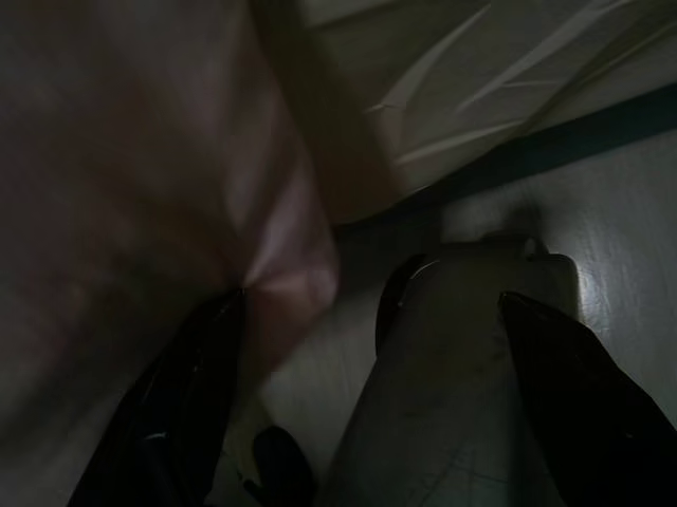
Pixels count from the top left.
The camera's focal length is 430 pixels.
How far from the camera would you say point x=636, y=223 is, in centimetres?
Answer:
48.5
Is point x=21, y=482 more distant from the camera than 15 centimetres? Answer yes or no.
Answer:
No.
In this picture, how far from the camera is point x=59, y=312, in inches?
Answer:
3.1
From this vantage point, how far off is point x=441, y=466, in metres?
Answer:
0.102
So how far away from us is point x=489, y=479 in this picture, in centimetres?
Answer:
9.9
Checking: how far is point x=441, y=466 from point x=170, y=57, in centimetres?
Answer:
10.5
